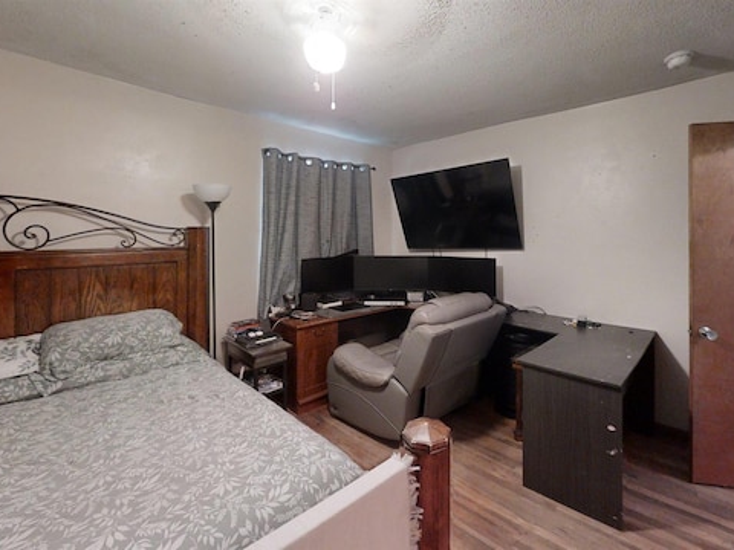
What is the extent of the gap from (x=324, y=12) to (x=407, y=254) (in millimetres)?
2693

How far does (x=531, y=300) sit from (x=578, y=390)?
4.81 ft

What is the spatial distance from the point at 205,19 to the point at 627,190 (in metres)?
2.74

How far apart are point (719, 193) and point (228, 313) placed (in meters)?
3.34

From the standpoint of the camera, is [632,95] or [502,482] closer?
[502,482]

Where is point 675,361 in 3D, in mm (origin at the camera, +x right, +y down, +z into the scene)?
(2096, 585, 2289)

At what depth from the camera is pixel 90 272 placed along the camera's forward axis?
2460 millimetres

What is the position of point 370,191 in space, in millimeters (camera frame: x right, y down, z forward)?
(69, -884, 3928)

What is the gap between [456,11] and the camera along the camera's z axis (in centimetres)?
162

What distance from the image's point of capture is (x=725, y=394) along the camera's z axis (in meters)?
1.80

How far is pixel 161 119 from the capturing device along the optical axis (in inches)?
108

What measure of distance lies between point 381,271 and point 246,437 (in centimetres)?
238

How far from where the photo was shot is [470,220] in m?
3.29

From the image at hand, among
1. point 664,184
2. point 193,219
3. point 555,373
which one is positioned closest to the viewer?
point 555,373

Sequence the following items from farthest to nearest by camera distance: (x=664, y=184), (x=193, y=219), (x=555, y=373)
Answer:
1. (x=193, y=219)
2. (x=664, y=184)
3. (x=555, y=373)

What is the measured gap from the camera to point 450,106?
109 inches

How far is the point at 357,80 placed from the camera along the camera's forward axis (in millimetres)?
2357

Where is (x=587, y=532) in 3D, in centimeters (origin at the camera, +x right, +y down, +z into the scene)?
(103, 120, 161)

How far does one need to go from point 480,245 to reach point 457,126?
1094mm

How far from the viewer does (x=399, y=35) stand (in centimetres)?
182

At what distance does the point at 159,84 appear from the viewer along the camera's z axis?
8.57 feet

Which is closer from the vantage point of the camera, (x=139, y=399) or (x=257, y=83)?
(x=139, y=399)

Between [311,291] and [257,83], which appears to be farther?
[311,291]
